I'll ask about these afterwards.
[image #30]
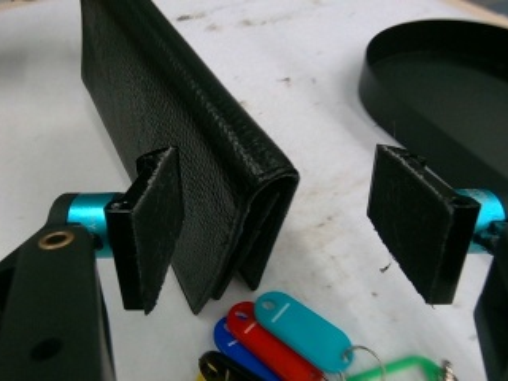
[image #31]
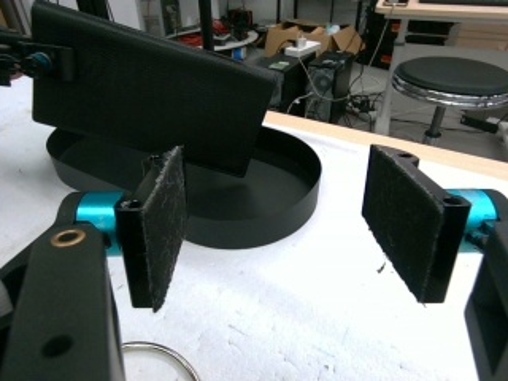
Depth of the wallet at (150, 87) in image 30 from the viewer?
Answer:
163 mm
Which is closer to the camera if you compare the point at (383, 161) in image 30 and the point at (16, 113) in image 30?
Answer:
the point at (383, 161) in image 30
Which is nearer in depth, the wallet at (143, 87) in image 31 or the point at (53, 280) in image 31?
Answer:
the point at (53, 280) in image 31
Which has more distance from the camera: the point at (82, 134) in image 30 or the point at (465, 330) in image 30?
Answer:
the point at (82, 134) in image 30
